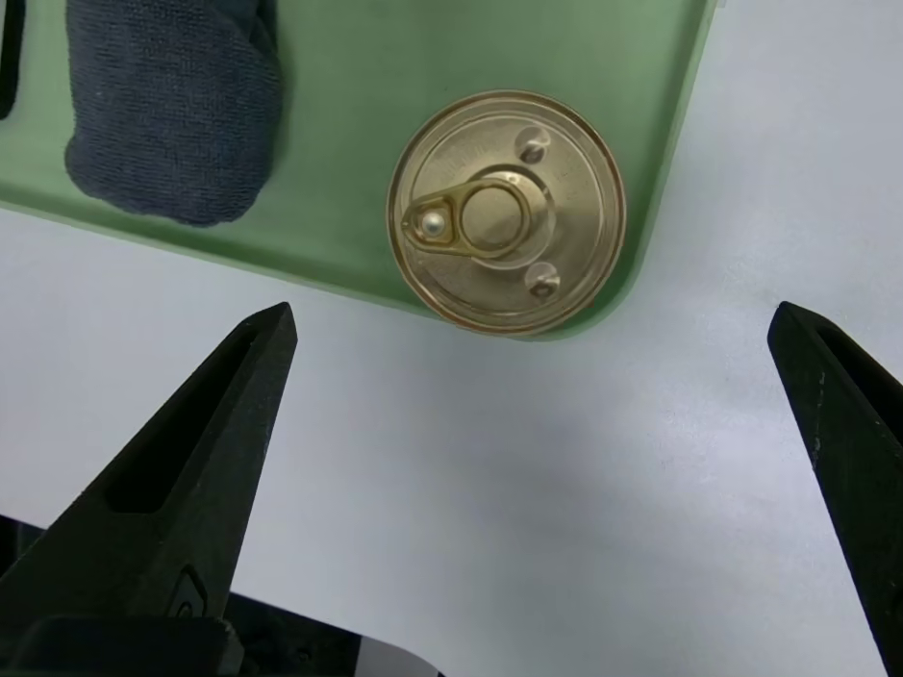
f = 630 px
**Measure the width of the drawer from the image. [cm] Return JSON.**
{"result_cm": null}

**Locate the tin with one point. Return JSON.**
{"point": [529, 312]}

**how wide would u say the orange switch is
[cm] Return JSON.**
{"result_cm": null}

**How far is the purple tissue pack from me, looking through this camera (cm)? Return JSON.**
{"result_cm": null}

